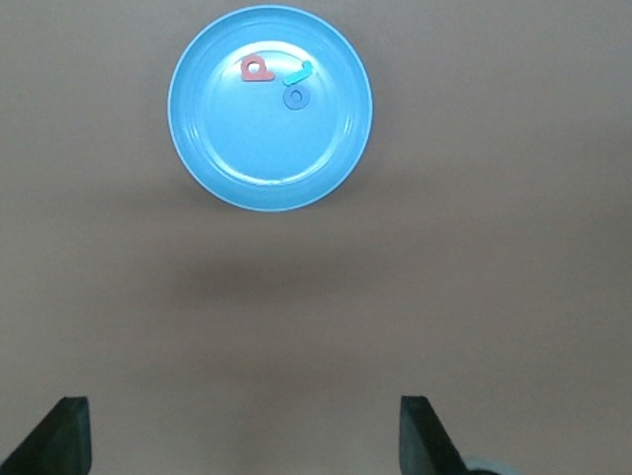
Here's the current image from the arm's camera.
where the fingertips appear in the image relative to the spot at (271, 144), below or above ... below
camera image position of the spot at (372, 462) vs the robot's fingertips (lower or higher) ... lower
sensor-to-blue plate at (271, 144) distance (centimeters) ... 53.5
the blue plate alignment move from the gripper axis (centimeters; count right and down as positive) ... [0.1, -9.4]
